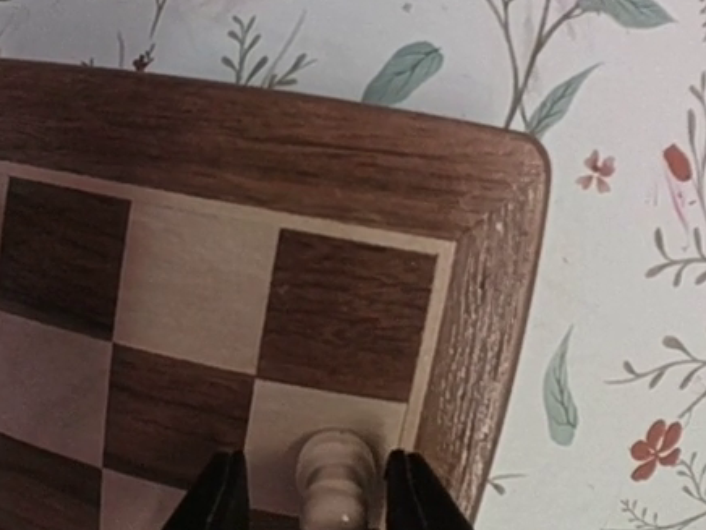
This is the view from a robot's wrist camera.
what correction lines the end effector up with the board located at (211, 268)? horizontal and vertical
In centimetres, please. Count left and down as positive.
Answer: +2.1, -2.9
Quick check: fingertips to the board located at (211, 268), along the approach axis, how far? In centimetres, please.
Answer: 2.7
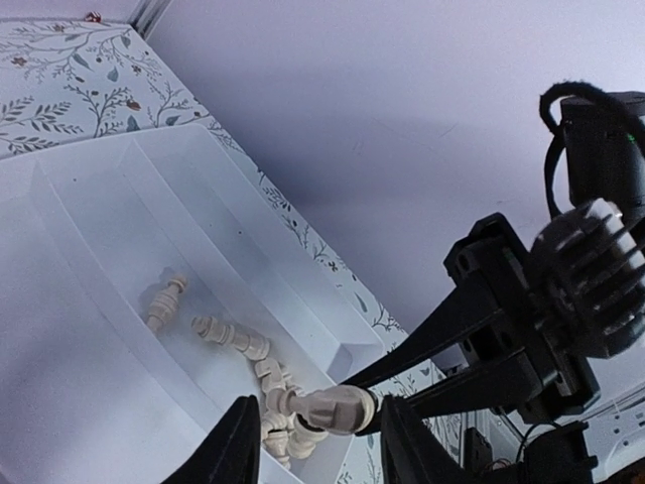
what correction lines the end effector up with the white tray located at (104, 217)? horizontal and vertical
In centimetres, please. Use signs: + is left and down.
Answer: +14.7, -1.2
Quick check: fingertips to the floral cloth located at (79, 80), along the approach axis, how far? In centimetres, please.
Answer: 22.2
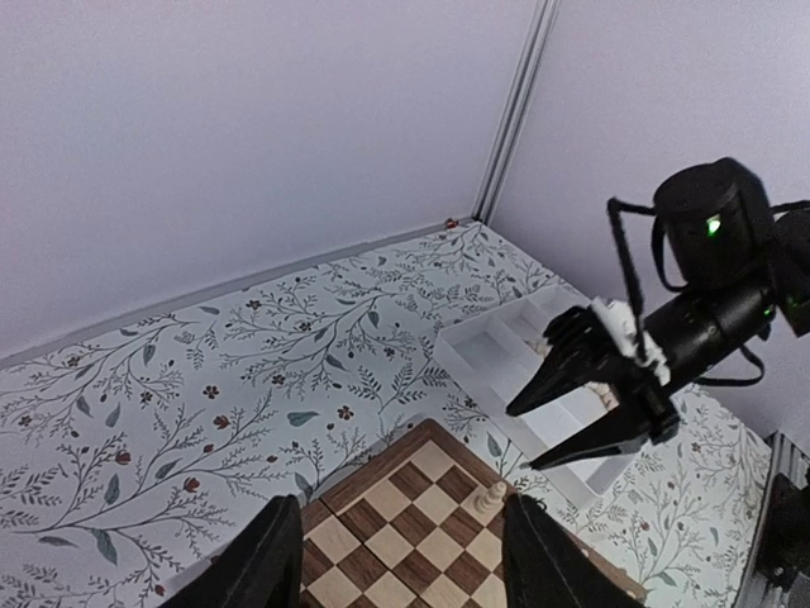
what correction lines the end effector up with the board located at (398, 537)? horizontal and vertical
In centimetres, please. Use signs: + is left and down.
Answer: +0.4, +22.3
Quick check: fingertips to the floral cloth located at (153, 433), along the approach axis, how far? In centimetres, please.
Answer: 20.2
